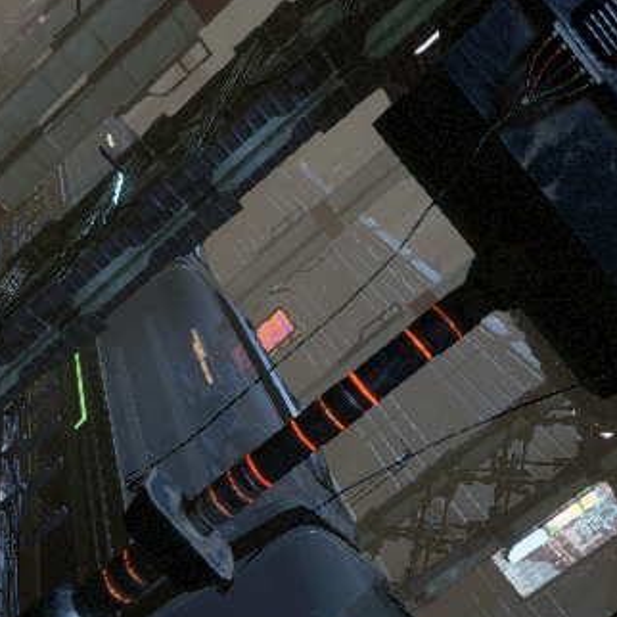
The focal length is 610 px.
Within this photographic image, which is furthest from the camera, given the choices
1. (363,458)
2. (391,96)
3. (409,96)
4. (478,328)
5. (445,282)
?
(478,328)

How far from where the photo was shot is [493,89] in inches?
140

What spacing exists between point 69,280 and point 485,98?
7.58 meters

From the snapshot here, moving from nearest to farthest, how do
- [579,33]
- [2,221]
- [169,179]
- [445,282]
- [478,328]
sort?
[579,33]
[169,179]
[2,221]
[445,282]
[478,328]

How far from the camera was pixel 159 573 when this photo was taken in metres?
4.13

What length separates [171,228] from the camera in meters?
9.71

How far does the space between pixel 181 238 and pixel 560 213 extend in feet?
23.2

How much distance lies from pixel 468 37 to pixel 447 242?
241 ft

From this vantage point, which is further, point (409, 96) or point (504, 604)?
point (504, 604)

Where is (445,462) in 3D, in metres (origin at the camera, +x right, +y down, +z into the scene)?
(4.12, 4.84, 19.59)

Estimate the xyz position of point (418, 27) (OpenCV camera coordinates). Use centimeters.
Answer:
(157, -419, 965)

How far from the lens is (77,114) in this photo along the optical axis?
1722cm

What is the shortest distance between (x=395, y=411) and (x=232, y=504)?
35905mm

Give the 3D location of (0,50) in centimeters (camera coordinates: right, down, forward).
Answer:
(-2403, -1998, 4576)

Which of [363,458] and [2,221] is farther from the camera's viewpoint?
[363,458]

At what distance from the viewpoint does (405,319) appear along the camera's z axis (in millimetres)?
25638

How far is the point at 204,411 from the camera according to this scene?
37.1ft

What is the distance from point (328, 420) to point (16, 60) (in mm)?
26680

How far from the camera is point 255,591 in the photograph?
329 inches

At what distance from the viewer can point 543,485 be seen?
17.6m

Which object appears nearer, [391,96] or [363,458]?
[391,96]

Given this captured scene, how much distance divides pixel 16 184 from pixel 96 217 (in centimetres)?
862

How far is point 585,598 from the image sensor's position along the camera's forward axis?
91.3 ft
